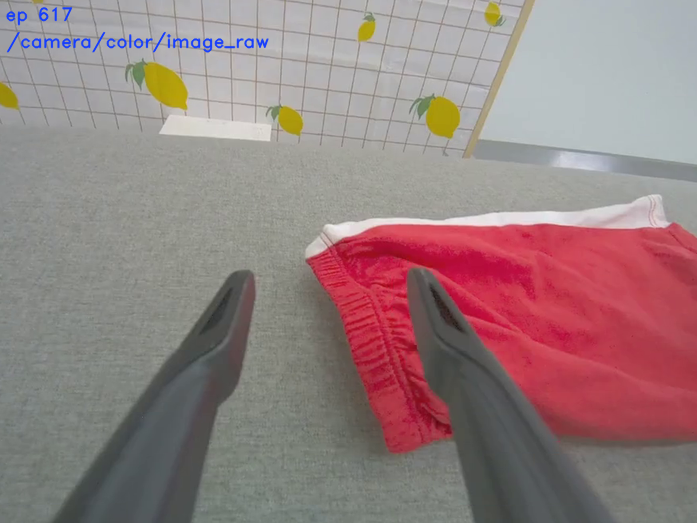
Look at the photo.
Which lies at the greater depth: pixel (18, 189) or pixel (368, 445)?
Pixel (18, 189)
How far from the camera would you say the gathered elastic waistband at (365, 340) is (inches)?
Roughly 7.0 in
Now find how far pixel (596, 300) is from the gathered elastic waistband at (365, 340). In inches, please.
Roughly 5.9 in
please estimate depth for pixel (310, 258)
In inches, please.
Roughly 8.6 in
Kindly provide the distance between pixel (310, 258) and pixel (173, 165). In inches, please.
Roughly 6.5 in
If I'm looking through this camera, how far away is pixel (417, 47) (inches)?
Roughly 30.3 in
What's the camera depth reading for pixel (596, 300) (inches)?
Roughly 9.4 in
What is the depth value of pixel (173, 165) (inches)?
Roughly 12.0 in
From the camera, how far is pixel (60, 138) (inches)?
Roughly 12.2 in
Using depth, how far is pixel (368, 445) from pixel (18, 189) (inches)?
Roughly 11.1 in
